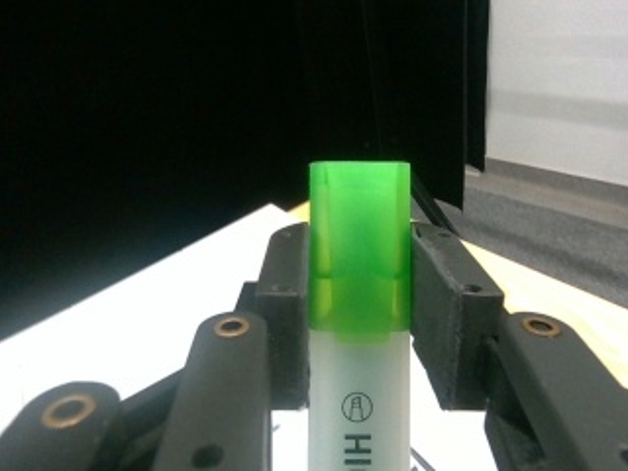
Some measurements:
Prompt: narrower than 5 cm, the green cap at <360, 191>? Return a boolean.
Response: True

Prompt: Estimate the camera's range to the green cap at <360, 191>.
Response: 9.4 cm

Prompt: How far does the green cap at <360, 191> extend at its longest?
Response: 3.8 cm

